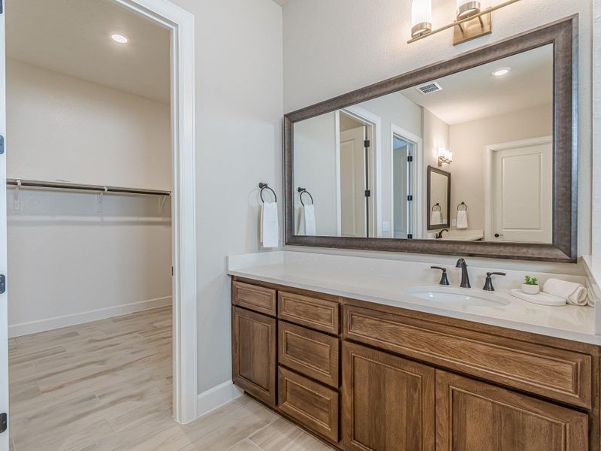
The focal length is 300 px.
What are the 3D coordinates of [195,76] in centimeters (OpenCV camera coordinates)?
(-68, -97, 192)

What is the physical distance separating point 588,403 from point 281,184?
2.05 metres

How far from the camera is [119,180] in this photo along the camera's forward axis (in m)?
3.77

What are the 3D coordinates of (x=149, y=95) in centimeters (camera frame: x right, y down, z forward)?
(-204, -175, 398)

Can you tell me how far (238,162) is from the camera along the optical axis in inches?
85.3

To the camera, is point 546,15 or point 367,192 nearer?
point 546,15

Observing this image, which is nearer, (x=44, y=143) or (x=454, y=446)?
(x=454, y=446)

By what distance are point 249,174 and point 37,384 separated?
88.5 inches

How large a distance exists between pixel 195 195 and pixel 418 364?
153 cm

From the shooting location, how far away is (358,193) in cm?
208

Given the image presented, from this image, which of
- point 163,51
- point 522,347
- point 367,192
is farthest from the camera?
point 163,51

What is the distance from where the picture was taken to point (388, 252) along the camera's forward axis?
1.92m

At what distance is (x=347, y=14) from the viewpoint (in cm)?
207

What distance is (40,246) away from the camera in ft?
10.3

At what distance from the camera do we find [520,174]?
4.81 feet

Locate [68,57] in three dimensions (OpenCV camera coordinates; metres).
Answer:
(-2.36, -1.71, 2.98)

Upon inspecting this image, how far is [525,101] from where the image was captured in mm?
1456

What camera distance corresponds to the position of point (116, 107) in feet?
12.3

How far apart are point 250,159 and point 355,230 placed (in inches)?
37.0

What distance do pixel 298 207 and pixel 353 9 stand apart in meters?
1.41

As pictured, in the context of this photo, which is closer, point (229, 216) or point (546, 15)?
point (546, 15)

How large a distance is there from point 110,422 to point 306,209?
1890 mm

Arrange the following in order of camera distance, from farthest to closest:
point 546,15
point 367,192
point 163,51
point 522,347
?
point 163,51 > point 367,192 > point 546,15 > point 522,347
